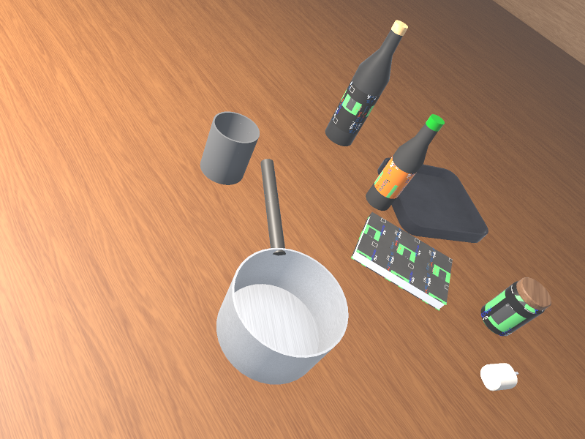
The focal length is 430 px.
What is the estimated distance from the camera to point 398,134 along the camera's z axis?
3.986ft

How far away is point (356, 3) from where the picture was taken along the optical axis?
187.2cm

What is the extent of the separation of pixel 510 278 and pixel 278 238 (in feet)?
2.013

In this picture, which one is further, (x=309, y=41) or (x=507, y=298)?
(x=309, y=41)

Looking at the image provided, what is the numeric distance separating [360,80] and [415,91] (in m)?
0.596

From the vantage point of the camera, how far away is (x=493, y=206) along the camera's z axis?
1.146 metres

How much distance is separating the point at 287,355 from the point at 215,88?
2.356 feet

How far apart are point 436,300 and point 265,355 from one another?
1.323 ft

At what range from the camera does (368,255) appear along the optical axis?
805 mm

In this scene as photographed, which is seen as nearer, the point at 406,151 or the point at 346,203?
the point at 406,151

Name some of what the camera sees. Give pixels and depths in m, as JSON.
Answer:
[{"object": "pot", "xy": [280, 306], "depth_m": 0.679}, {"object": "book", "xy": [404, 260], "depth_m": 0.833}, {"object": "bottle", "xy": [364, 90], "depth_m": 0.957}]

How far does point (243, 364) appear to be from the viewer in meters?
0.572

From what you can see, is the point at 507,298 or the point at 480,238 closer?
the point at 507,298

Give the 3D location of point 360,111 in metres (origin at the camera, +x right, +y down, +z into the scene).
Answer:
(0.159, -0.251, 0.993)

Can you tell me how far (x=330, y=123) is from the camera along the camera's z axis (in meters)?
1.054

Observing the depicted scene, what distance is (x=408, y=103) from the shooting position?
4.529 feet

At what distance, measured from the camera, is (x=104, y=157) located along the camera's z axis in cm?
75.2

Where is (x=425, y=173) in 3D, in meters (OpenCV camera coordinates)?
(0.349, -0.119, 1.117)
